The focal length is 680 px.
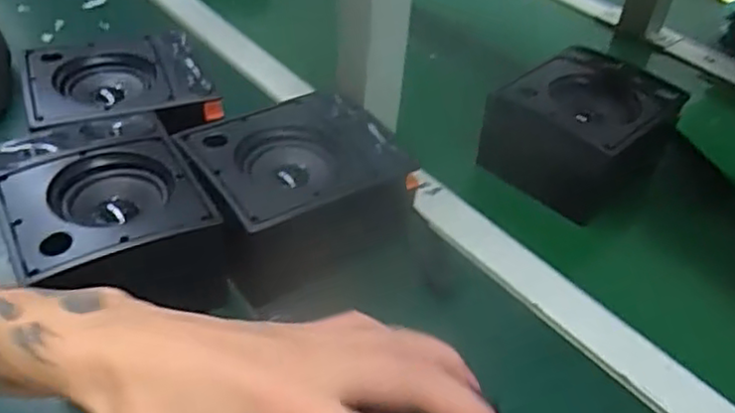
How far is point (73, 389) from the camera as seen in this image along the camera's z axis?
10.62 inches

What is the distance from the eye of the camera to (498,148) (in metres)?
0.61

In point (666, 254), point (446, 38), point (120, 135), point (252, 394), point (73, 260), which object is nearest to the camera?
point (252, 394)

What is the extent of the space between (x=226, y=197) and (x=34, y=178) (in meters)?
0.13

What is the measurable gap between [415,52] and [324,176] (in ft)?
1.02

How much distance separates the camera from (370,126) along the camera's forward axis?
1.676ft

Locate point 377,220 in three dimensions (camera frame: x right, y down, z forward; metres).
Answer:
(0.008, 0.011, 0.503)

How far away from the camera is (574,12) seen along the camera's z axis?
2.912 ft

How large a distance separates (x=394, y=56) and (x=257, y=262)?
0.672 feet

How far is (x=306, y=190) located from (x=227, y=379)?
0.22 meters

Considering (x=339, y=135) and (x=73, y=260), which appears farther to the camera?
(x=339, y=135)

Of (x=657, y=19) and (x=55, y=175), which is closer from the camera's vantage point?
(x=55, y=175)

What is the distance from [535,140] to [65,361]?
43.8 centimetres

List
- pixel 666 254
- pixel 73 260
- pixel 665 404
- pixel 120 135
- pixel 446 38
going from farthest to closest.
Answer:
pixel 446 38, pixel 666 254, pixel 120 135, pixel 665 404, pixel 73 260

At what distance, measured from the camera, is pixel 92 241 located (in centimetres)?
40.1

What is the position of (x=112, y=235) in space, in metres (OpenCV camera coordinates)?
(-0.151, 0.017, 0.403)

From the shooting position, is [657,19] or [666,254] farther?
[657,19]

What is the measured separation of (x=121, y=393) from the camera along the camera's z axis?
0.27 m

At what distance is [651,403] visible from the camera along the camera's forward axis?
438 millimetres

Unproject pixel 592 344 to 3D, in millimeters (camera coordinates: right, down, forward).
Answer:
(155, 95, 469)

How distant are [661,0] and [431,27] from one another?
274mm

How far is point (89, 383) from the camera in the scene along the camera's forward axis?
10.57 inches

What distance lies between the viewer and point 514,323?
48.2 cm
